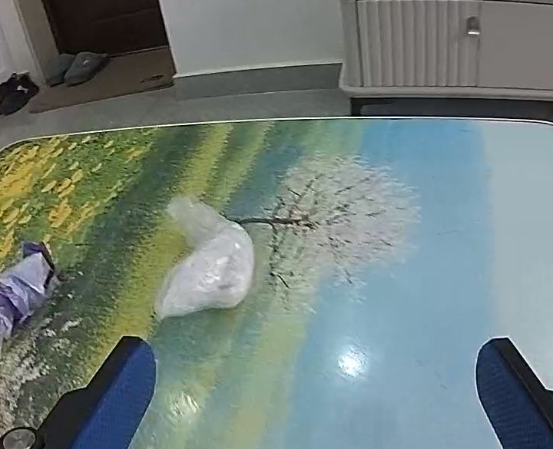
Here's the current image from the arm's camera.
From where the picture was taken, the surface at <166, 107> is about 63.1 inches away.
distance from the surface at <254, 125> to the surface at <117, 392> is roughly 12.9 inches
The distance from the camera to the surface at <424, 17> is 38.5 inches.
